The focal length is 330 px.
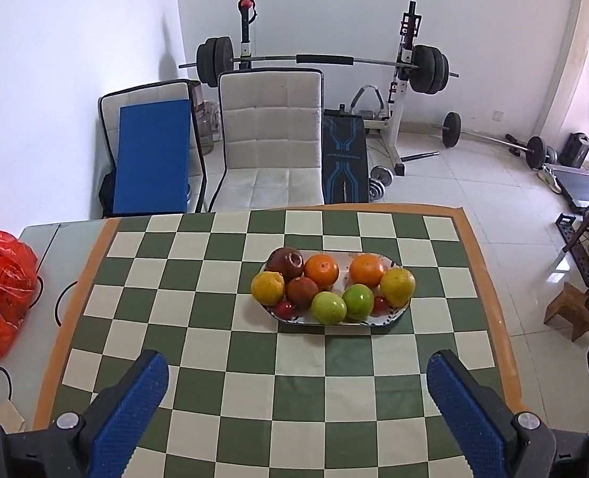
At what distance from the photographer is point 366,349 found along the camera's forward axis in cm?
52.2

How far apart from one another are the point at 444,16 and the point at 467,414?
2569 millimetres

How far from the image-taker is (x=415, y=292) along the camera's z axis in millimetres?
598

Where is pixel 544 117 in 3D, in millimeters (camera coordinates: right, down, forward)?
(2268, -1149, 2160)

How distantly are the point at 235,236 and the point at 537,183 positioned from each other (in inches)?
104.55

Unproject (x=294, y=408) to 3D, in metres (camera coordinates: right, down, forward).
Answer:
(0.000, 0.263, 0.454)

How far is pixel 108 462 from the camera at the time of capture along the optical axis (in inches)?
2.40

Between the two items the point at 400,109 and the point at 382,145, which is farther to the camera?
the point at 382,145

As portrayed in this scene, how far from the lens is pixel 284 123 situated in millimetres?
1245

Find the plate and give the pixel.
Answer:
(342, 280)

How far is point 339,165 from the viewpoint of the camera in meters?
1.85

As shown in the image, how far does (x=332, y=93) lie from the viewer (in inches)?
88.66

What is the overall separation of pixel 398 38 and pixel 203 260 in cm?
216.4

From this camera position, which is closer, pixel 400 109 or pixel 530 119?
pixel 400 109

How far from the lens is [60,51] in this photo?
766mm

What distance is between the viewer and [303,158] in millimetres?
1337

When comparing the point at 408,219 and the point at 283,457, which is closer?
the point at 283,457

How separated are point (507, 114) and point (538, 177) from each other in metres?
0.61

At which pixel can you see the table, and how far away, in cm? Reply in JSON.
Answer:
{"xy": [208, 406], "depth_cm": 45.3}
